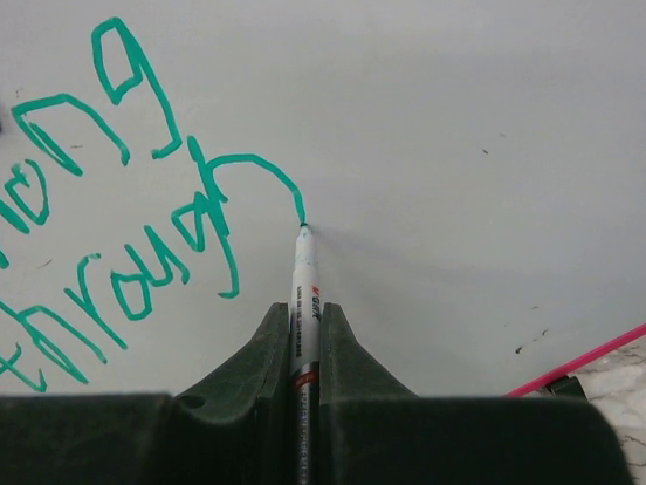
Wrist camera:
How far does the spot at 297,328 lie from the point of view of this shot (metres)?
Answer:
0.126m
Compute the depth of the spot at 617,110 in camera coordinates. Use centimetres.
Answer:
19.2cm
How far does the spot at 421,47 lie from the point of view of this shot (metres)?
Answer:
0.173m
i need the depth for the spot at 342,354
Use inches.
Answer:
4.0in
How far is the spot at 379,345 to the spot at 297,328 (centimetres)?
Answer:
11.4cm
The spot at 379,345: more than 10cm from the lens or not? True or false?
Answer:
true
